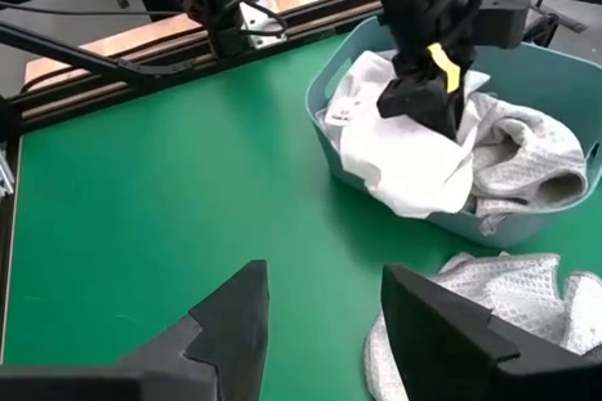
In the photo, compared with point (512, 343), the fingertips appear higher.
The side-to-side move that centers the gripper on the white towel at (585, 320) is 20.4 cm to the right.
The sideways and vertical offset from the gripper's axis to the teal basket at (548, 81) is 26.6 cm to the right and 2.6 cm up.
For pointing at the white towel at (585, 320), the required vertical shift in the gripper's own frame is down.
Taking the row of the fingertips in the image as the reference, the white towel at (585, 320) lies below it.
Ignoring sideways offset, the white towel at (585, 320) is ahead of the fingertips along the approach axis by 15.4 cm.
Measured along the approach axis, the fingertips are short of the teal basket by 36.1 cm.
